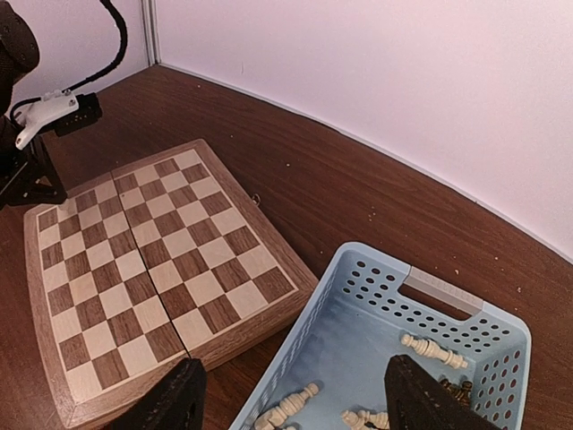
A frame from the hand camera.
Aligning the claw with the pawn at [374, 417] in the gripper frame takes 73 millimeters to the right and 170 millimeters down.
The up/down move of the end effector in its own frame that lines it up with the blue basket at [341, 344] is 142 millimeters down.
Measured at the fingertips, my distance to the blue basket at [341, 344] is 205 millimeters.
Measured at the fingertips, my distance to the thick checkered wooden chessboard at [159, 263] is 237 millimeters.
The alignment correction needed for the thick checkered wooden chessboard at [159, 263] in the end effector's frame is 135 millimeters to the left and 76 millimeters down.
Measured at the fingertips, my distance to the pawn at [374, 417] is 197 millimeters.
